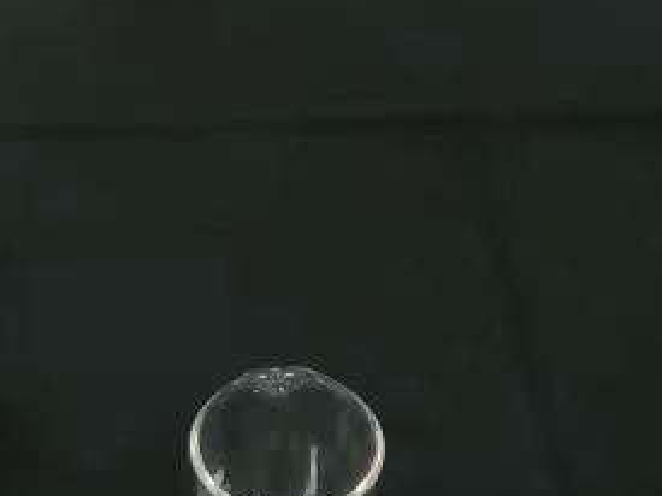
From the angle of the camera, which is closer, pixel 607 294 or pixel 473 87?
pixel 607 294

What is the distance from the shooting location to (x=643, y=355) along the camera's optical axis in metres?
0.689

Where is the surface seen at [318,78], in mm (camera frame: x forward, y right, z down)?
(832, -7, -97)

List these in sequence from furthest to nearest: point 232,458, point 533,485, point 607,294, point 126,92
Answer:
point 126,92 > point 607,294 > point 533,485 > point 232,458

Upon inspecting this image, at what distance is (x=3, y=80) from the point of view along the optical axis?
81.7 cm

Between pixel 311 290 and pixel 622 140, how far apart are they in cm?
20.6

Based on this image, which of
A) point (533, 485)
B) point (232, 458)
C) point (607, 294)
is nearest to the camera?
point (232, 458)

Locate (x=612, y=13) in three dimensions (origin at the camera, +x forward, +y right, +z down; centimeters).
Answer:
(89.0, 16.8, -14.1)

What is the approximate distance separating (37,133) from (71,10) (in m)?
0.116

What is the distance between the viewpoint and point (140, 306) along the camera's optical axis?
27.31 inches

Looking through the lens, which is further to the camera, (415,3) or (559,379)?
(415,3)

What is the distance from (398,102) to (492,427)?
0.764ft

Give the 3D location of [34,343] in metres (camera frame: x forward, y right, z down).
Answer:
(0.674, -0.137, 0.044)

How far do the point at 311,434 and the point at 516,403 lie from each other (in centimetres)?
13.8

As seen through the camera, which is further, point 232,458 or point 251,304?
point 251,304

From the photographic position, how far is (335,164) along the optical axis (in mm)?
776

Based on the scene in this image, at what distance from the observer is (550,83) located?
0.837 m

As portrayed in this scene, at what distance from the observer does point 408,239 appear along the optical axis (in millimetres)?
737

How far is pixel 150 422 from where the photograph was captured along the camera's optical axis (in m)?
0.644

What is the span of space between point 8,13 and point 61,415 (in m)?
0.317

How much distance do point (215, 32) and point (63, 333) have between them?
0.254 metres

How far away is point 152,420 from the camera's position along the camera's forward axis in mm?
645

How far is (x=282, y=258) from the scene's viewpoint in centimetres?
72.3
